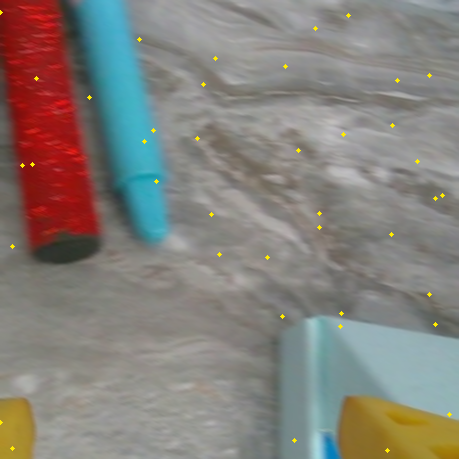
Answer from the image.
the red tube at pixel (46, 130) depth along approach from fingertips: 18 cm.
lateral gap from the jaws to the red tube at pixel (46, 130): Left by 7 cm.
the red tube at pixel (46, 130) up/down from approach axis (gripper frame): Up by 3 cm.
